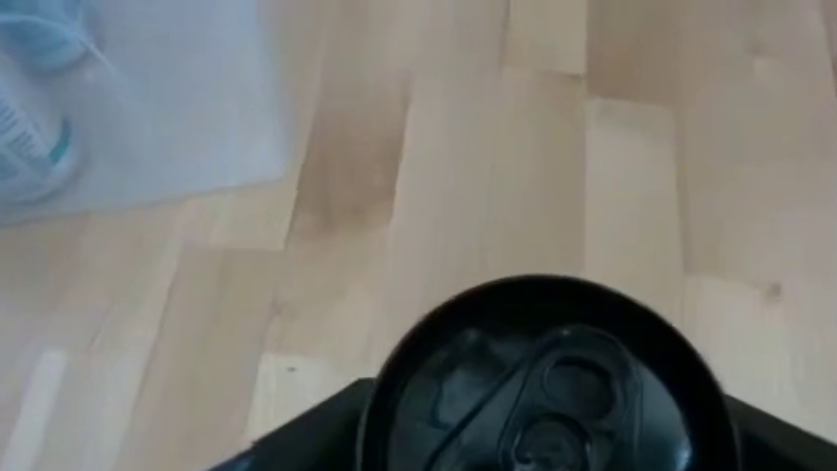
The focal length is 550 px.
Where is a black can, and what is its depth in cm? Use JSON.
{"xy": [549, 446], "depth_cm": 8.6}
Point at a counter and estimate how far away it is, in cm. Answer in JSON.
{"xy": [625, 170], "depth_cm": 28.6}
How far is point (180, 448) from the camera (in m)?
0.230
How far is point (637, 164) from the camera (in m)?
0.288
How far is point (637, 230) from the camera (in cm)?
27.4
